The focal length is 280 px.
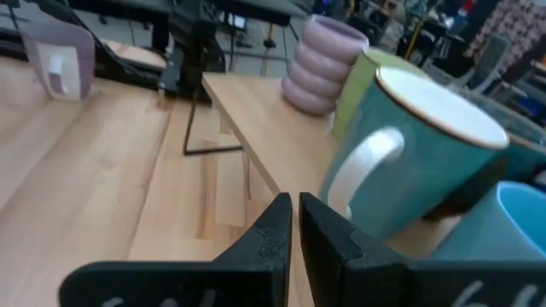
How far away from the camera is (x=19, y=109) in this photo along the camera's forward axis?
41.1cm

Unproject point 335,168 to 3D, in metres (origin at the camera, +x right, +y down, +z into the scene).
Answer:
(0.054, 0.011, 0.229)

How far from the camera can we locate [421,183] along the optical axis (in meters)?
0.180

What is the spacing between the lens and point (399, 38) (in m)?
3.721

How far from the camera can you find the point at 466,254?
0.162m

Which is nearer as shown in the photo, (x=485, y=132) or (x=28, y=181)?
(x=485, y=132)

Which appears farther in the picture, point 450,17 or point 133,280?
point 450,17

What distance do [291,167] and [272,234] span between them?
0.684 ft

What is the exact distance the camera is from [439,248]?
0.191 m

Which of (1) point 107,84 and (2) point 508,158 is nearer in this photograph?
(2) point 508,158

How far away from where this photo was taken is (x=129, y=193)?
0.365 metres

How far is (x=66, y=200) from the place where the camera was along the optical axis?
1.079ft

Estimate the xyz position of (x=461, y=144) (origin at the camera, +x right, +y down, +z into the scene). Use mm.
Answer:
(111, -6, 159)

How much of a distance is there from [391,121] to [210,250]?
0.872 feet

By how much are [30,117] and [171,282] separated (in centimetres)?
51.3

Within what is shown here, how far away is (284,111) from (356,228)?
29.6 cm

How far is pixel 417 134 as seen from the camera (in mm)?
163
